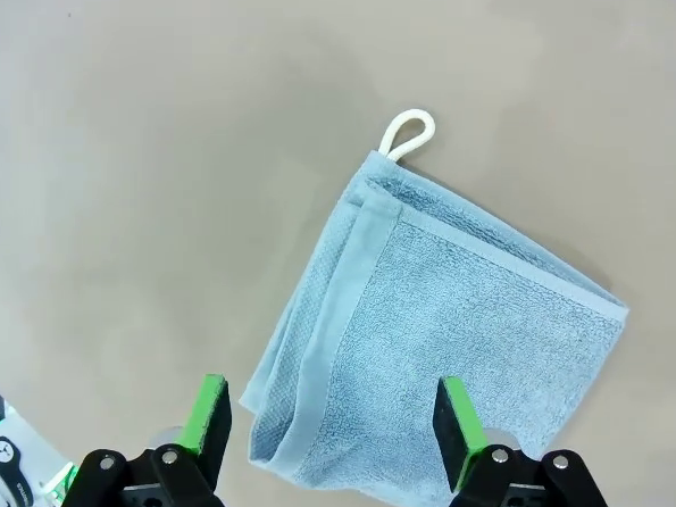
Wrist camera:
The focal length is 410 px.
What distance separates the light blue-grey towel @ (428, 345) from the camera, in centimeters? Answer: about 22.2 cm
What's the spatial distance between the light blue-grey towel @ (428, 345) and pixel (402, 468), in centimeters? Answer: about 7.8 cm
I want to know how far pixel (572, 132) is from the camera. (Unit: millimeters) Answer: about 189 mm
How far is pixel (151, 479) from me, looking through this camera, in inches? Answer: about 3.2 in
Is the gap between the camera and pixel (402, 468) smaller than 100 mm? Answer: no
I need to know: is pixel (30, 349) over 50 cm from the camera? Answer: no
